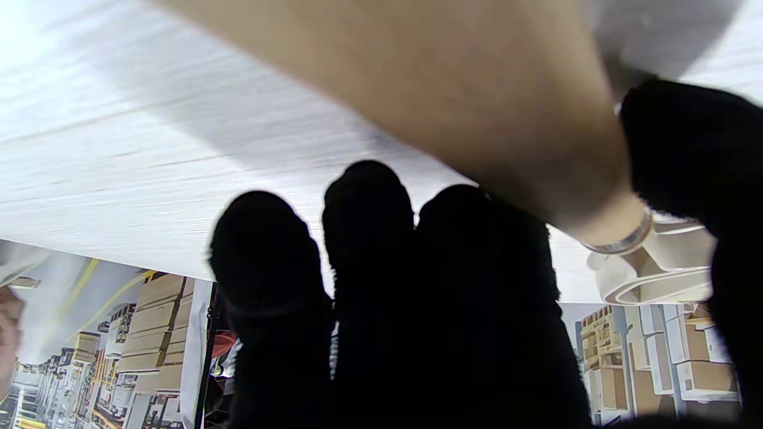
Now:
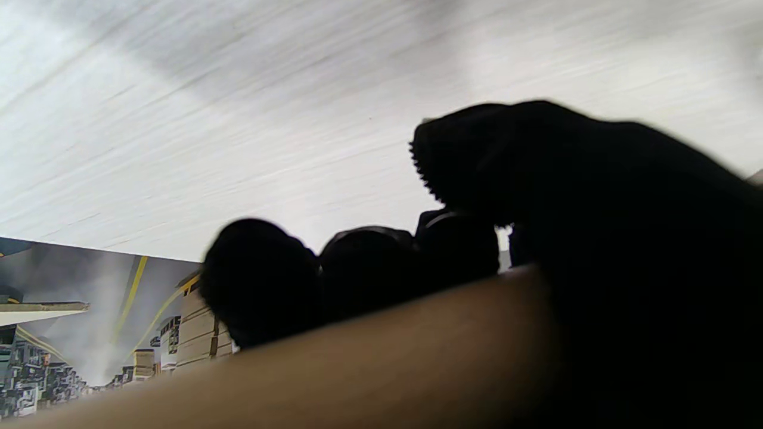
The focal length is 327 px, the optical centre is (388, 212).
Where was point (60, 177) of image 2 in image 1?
[41, 203]
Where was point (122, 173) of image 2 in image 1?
[110, 209]
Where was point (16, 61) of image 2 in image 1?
[21, 118]
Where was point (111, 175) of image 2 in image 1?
[98, 208]
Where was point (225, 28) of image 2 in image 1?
[256, 126]
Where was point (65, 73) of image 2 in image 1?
[73, 133]
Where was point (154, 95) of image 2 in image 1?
[165, 160]
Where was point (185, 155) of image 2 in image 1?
[183, 205]
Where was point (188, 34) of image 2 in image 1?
[216, 125]
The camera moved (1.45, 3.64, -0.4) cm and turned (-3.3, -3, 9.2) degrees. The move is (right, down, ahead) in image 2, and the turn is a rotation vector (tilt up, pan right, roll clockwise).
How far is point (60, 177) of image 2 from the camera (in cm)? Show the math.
Match in image 1: (41, 203)
Lens distortion: small
Corrected for the turn = (41, 203) rotated by (3.3, 3, -9.2) degrees = (77, 237)
Shift in y = 237 - 177 = 60 px
Pixels from centre = 237 - 212 = 25 px
Depth = (focal length * move down - pixels from centre * move ahead) / shift = (327 * 3.64 - 25 * (-0.4)) / 60 = (1190.28 - (-10)) / 60 = 1200.28 / 60 = 20.0 cm
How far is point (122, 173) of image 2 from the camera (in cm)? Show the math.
Match in image 1: (110, 209)
Lens distortion: small
Corrected for the turn = (110, 209) rotated by (3.3, 3, -9.2) degrees = (140, 232)
Shift in y = 232 - 173 = 59 px
Pixels from centre = 232 - 212 = 20 px
Depth = (focal length * move down - pixels from centre * move ahead) / shift = (327 * 3.64 - 20 * (-0.4)) / 59 = (1190.28 - (-8)) / 59 = 1198.28 / 59 = 20.3 cm
